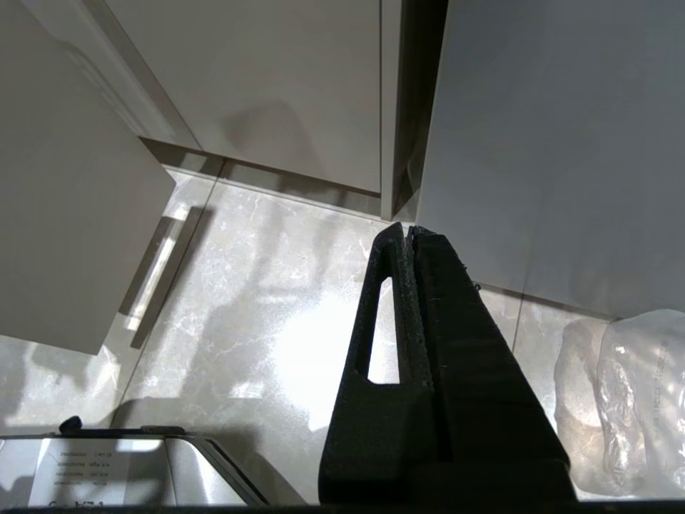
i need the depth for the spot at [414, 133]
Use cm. 66.3
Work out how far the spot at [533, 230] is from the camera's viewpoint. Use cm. 54.3
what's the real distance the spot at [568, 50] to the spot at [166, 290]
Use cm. 76.4
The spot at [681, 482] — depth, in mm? 559
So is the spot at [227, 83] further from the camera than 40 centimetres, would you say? yes
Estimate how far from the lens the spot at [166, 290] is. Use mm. 859
